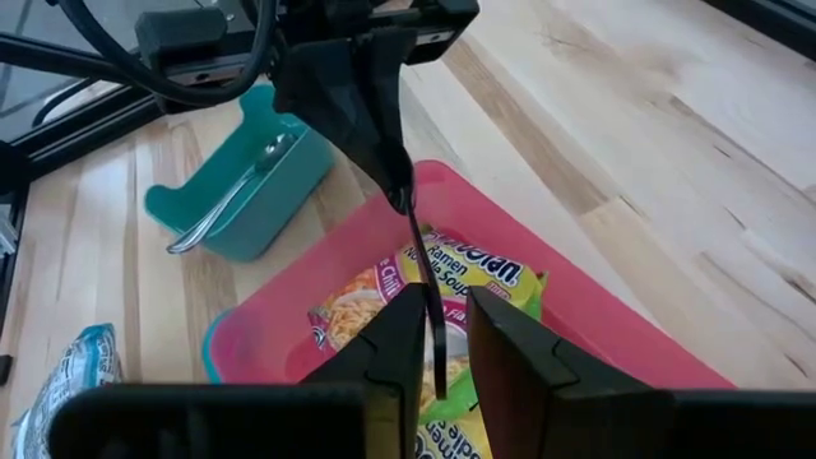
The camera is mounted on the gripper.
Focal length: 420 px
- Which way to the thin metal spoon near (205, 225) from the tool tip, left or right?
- Hmm, left.
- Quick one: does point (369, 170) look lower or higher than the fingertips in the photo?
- Point (369, 170) is higher in the photo.
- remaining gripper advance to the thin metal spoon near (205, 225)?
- Estimated 0.197 metres.
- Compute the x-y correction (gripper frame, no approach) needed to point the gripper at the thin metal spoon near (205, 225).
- The gripper should go 0.163 metres to the left and 0.049 metres down.
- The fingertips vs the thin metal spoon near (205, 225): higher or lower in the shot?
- In the shot, the fingertips appear lower than the thin metal spoon near (205, 225).
